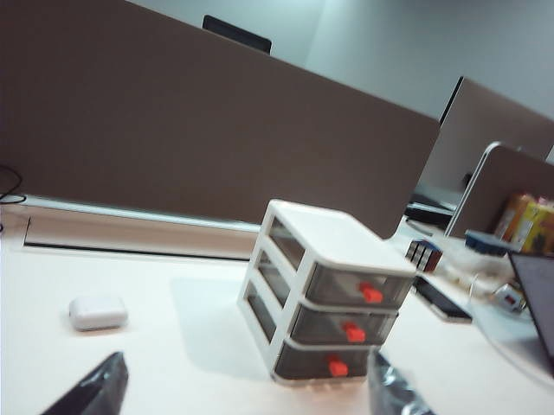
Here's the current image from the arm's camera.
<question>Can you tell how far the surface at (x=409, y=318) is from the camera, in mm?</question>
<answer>685</answer>
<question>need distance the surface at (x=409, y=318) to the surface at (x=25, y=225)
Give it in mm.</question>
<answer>622</answer>
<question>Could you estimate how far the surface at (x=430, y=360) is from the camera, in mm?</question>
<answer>579</answer>
